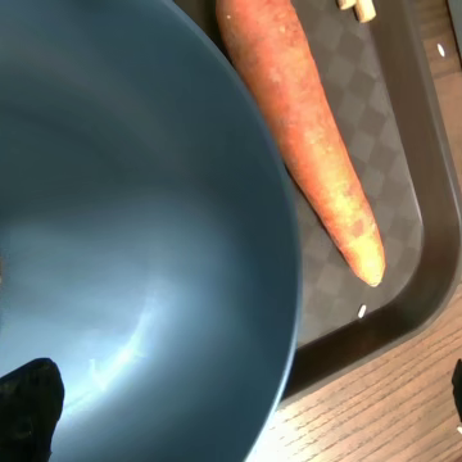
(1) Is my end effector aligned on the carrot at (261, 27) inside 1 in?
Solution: No.
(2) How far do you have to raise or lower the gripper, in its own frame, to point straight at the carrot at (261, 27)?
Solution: 7 cm up.
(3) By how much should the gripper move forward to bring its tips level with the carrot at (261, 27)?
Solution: About 9 cm.
